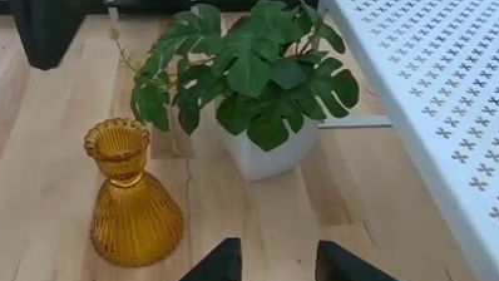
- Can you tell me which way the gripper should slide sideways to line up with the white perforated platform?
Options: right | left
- right
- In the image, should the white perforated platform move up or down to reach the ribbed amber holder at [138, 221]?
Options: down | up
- down
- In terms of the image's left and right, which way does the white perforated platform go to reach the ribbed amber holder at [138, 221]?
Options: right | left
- left
